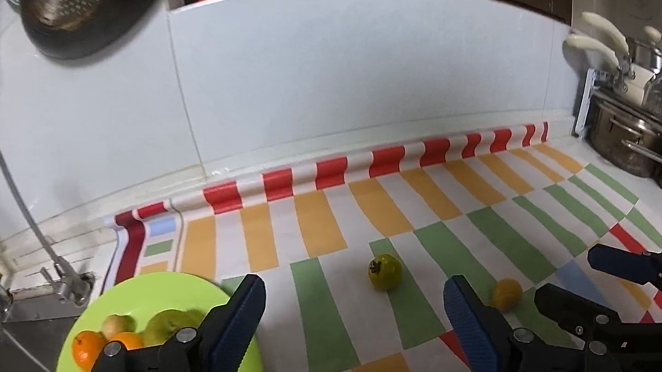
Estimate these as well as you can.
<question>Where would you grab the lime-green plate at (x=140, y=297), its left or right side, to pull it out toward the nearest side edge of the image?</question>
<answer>left</answer>
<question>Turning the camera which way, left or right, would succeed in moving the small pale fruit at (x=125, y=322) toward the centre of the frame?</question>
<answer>left</answer>
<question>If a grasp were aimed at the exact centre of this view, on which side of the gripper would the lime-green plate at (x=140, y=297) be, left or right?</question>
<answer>left</answer>
